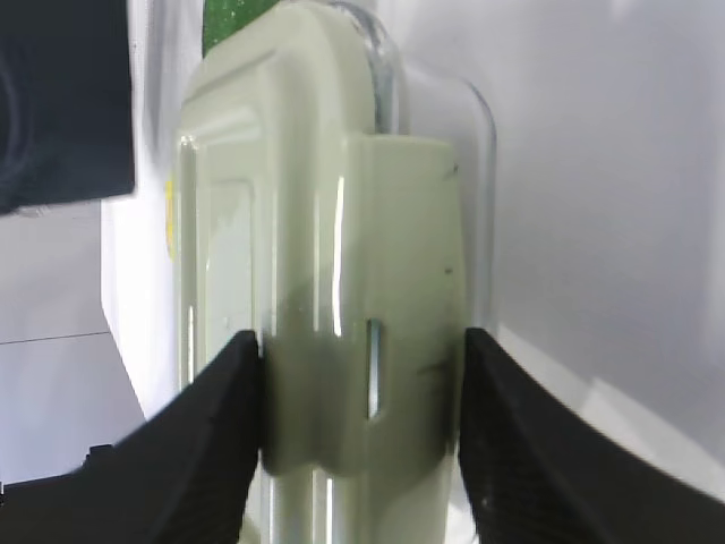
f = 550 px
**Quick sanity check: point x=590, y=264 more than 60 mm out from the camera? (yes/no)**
Yes.

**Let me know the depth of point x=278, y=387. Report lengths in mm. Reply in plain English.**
The estimated depth of point x=278, y=387 from the camera is 105 mm.

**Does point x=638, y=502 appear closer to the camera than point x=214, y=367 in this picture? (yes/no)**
Yes.

